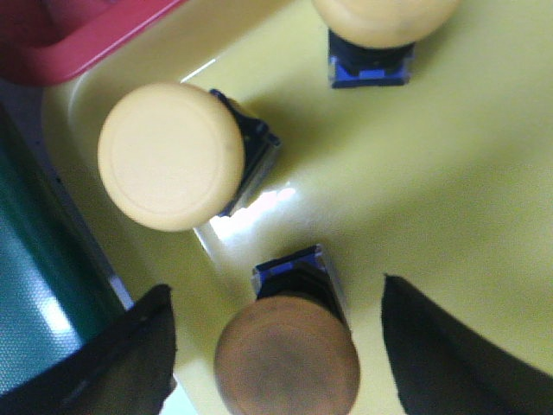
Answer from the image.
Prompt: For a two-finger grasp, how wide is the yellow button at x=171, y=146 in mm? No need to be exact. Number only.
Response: 39

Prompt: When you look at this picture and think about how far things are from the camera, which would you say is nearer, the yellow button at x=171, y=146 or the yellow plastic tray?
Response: yellow button

